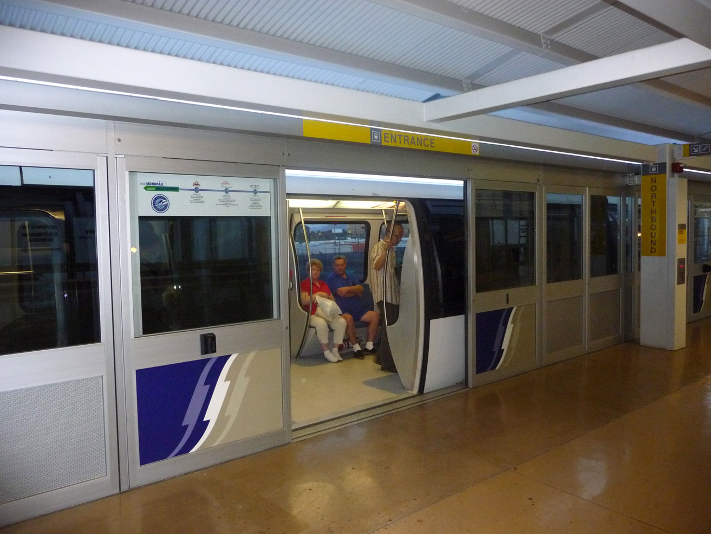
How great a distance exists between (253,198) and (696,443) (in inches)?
152

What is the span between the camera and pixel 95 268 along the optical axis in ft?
11.3

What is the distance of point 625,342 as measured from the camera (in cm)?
780

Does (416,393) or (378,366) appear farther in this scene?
(378,366)

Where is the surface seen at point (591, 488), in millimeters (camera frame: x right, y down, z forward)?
(1519, 1422, 3580)

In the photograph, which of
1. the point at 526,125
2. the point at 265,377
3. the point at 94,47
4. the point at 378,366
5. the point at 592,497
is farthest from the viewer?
the point at 378,366

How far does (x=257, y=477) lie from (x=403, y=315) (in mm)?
2581

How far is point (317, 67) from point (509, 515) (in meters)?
3.13

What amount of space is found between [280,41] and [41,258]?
1903 mm

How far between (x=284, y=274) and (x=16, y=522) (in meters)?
2.24

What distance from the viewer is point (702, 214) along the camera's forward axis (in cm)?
959

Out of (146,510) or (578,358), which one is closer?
(146,510)

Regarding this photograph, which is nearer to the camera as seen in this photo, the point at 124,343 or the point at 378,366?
the point at 124,343

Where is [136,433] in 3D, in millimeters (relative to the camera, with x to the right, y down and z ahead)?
(-1410, 1071, 3586)

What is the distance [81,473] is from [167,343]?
2.99 feet

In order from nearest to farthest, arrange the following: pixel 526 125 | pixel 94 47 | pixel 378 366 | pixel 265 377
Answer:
pixel 94 47 < pixel 265 377 < pixel 526 125 < pixel 378 366

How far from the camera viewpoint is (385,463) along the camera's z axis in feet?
13.1

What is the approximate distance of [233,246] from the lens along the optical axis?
13.2ft

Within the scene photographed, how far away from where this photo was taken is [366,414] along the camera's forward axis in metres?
5.00

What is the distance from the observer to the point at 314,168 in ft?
14.3

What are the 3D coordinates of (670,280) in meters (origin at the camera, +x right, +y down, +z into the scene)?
(4.01, 0.17, 7.07)

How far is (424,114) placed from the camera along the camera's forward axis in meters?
4.40

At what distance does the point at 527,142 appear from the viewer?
5.17m
